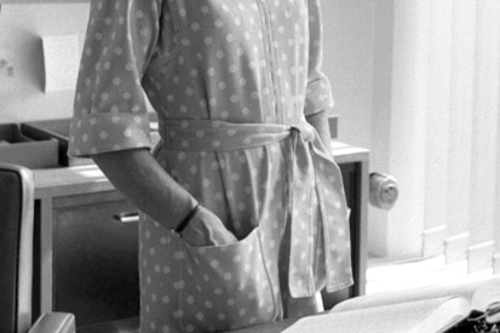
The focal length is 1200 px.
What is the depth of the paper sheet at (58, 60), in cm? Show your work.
Edge pixels: (60, 35), (60, 93)
Actual size ≈ 16.4 cm
Size in pixels = 93 - 35 = 58 px
Depth = focal length · actual size / size in pixels = 1200 · 16.4 / 58 = 339.3 cm
